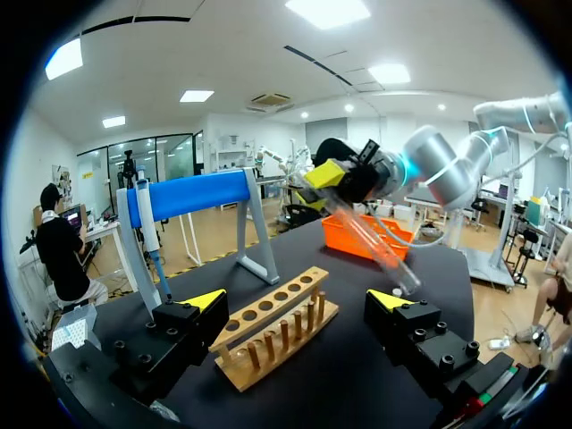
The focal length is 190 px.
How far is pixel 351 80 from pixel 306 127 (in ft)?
12.03

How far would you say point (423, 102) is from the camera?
2.73 metres

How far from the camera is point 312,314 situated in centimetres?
28.4

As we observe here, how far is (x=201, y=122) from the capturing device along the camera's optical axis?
4.24 metres

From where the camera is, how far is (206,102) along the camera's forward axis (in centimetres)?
316.6

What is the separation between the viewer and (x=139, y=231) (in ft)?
7.63

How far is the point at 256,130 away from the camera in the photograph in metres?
4.86

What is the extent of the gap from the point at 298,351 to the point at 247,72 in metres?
3.35

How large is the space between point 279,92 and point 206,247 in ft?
10.78

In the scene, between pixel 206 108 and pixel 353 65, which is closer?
pixel 353 65

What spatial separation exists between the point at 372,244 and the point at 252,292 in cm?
31.6

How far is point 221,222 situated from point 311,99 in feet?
11.25

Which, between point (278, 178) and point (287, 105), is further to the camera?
point (287, 105)

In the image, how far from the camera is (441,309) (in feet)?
0.96

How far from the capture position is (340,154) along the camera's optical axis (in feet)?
0.93

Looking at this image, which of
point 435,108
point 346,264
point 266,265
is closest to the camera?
point 266,265

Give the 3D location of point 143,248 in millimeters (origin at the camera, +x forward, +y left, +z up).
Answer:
(2324, 2453, -389)

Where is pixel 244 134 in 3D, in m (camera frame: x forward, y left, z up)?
(4.644, 1.391, 2.441)

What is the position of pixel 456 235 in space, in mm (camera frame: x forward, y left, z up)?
(1325, -1530, -110)

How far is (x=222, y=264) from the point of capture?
0.53 meters

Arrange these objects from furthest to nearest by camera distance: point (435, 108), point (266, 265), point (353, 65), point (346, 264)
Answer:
point (435, 108) > point (353, 65) > point (346, 264) > point (266, 265)

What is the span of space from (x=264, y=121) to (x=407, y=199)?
4.84m

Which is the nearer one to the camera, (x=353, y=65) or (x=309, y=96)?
(x=353, y=65)
